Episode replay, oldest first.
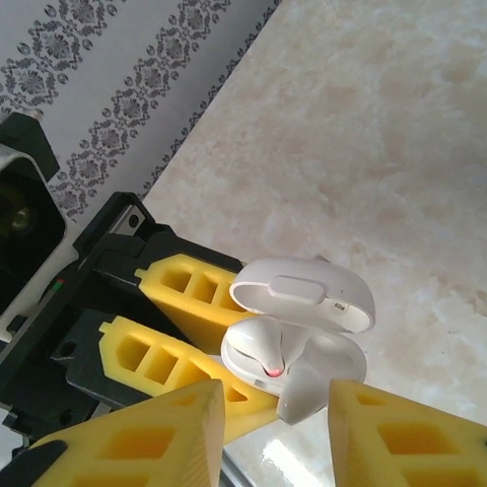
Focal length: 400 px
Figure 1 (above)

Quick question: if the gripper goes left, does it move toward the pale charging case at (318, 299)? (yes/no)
No
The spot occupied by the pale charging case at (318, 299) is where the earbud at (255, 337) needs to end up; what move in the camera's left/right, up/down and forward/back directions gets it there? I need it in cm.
1.8 cm right, 1.1 cm up, 0.5 cm back
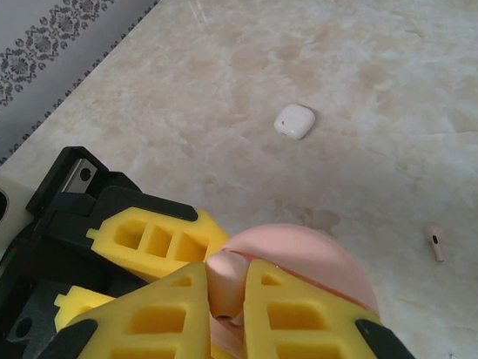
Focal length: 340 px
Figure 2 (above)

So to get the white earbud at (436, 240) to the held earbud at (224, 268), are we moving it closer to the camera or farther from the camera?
Closer
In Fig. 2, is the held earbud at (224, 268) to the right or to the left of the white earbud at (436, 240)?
Left
